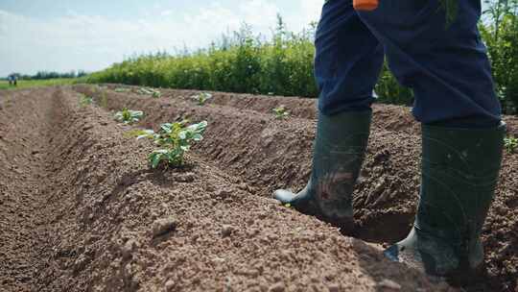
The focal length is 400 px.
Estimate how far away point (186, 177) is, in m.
2.11
